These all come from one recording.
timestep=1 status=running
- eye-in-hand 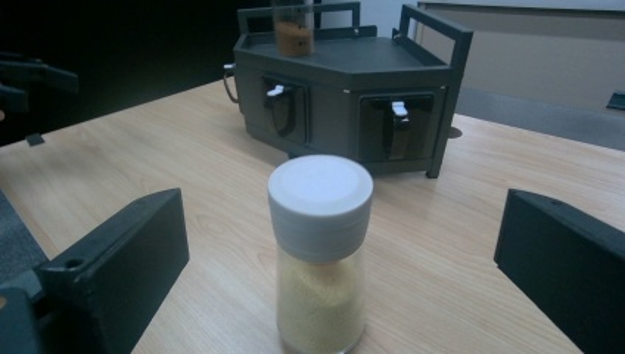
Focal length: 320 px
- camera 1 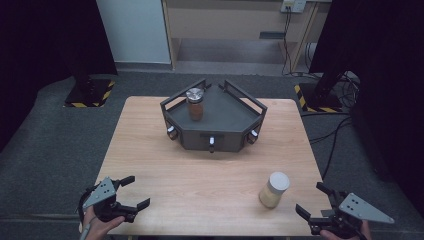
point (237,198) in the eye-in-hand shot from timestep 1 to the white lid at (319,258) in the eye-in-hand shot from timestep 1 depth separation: 23.7 centimeters
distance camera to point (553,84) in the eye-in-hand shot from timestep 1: 156.7 centimeters
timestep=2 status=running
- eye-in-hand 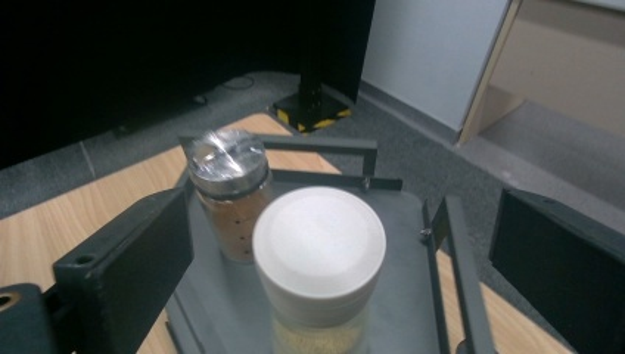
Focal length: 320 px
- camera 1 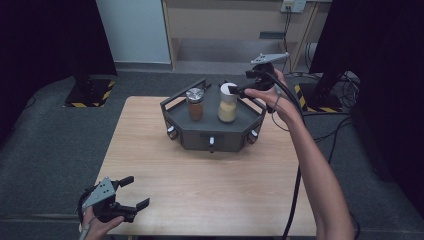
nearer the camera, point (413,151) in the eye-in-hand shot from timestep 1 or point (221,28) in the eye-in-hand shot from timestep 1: point (413,151) in the eye-in-hand shot from timestep 1
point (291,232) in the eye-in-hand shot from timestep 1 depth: 18.6 centimeters
